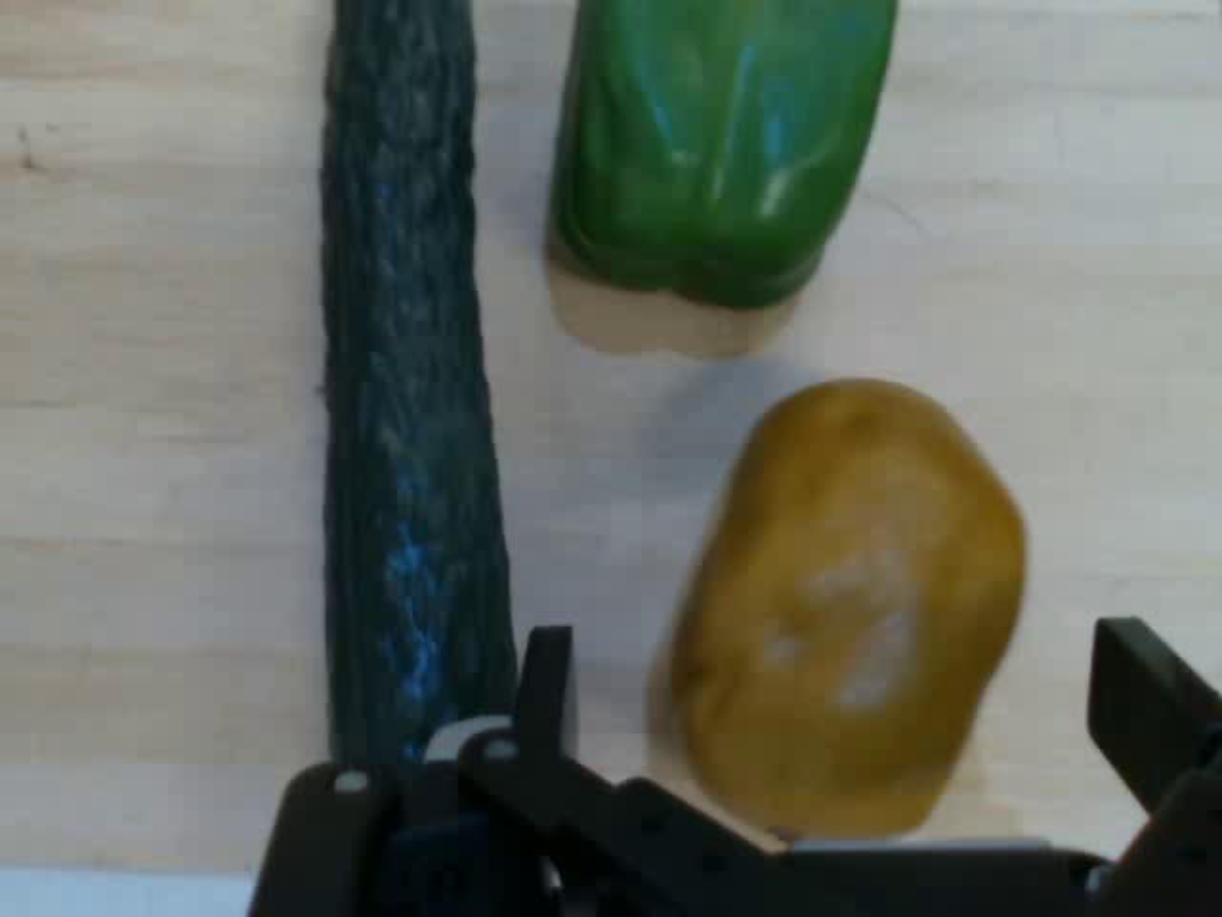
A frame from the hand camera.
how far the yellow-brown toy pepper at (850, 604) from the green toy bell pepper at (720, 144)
~93 mm
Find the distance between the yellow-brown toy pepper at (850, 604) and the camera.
~205 mm
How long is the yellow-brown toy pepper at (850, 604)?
~88 mm
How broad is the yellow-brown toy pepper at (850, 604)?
~57 mm
